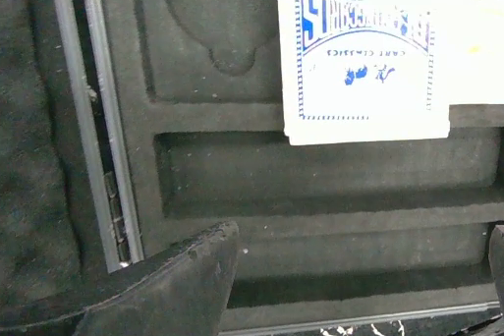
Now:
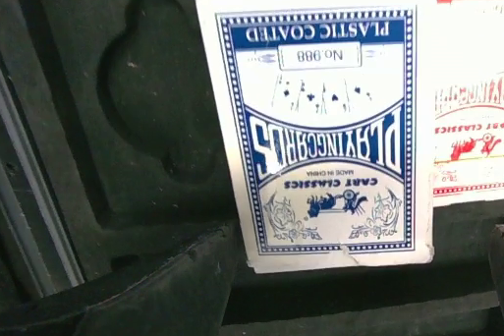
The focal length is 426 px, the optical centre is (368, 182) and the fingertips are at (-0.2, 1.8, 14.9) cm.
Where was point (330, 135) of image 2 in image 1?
[369, 7]
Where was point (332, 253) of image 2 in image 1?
[361, 123]
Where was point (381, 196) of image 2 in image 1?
[408, 68]
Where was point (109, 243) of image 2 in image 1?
[155, 118]
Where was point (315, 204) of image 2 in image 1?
[351, 73]
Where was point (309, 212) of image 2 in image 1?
[345, 80]
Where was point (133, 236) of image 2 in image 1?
[177, 113]
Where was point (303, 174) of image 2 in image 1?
[343, 43]
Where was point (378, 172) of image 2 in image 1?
[407, 45]
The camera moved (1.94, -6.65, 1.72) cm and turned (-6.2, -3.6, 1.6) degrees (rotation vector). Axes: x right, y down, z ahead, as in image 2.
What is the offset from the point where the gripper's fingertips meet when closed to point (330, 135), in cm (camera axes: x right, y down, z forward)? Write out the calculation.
In image 1: (369, 7)
Lens distortion: small
With the camera's turn undone = (369, 7) rotated by (6.2, 3.6, -1.6) degrees = (391, -50)
Parallax in y = -50 - 135 = -185 px
Pixels from centre = -50 - 182 = -232 px
Depth = (focal length · move down - pixels from centre · move ahead) / parallax = (426 · (-6.65) - (-232) · 1.72) / (-185) = (-2832.9 - (-399.04)) / (-185) = -2433.86 / (-185) = 13.2 cm
Right of the camera = (x - centre x) · depth / focal length = (330 - 368) · 13.2 / 426 = -1.2 cm
Down from the camera = (y - centre y) · depth / focal length = (135 - 182) · 13.2 / 426 = -1.5 cm
Offset = (right, down, depth) - fingertips = (-1.2, -1.5, 13.2) - (-0.2, 1.8, 14.9) = (-1.0, -3.3, -1.7) cm
Between the fingers? no
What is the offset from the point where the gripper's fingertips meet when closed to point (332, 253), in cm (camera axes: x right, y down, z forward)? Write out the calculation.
In image 1: (361, 123)
Lens distortion: small
With the camera's turn undone = (361, 123) rotated by (6.2, 3.6, -1.6) degrees = (386, 75)
Parallax in y = 75 - 253 = -178 px
Pixels from centre = 75 - 182 = -107 px
Depth = (focal length · move down - pixels from centre · move ahead) / parallax = (426 · (-6.65) - (-107) · 1.72) / (-178) = (-2832.9 - (-184.04)) / (-178) = -2648.86 / (-178) = 14.9 cm
Right of the camera = (x - centre x) · depth / focal length = (332 - 368) · 14.9 / 426 = -1.3 cm
Down from the camera = (y - centre y) · depth / focal length = (253 - 182) · 14.9 / 426 = 2.5 cm
Offset = (right, down, depth) - fingertips = (-1.3, 2.5, 14.9) - (-0.2, 1.8, 14.9) = (-1.1, 0.7, 0.0) cm
Between the fingers? yes
